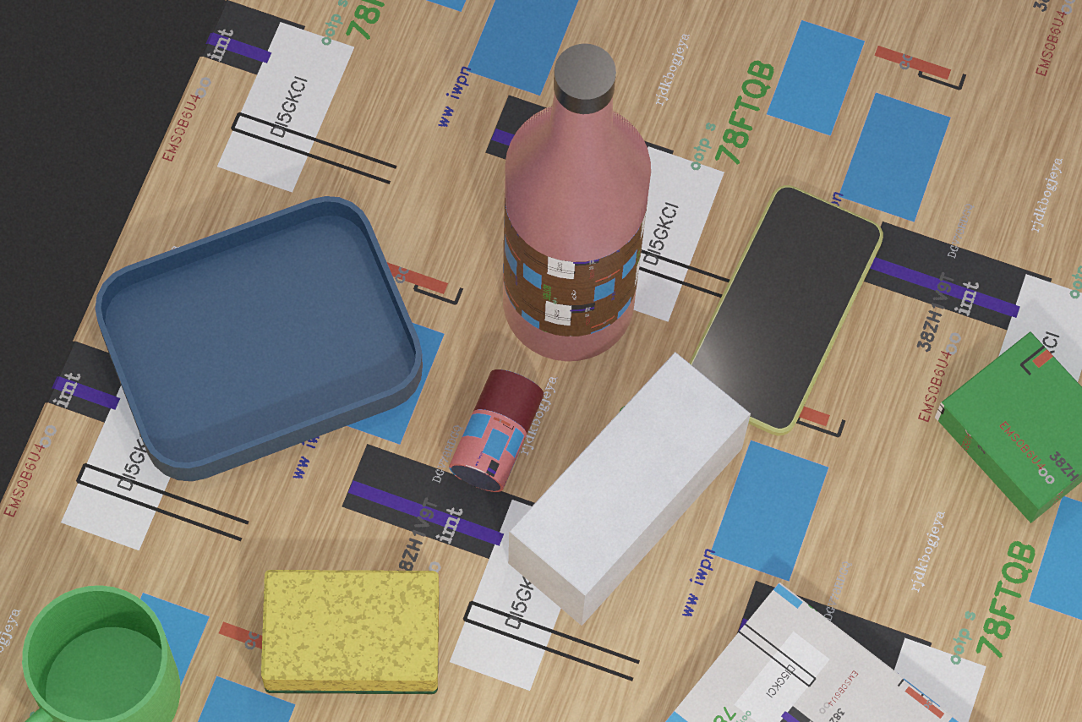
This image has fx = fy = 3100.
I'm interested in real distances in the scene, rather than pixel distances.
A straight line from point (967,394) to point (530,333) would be 0.25 m long.
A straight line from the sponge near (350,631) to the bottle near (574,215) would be 0.27 m long.
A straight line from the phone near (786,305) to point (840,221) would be 0.06 m long.
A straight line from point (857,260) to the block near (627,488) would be 0.21 m long.
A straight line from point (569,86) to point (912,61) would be 0.40 m long.
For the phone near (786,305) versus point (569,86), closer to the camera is point (569,86).
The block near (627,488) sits 1.68 m from the camera.
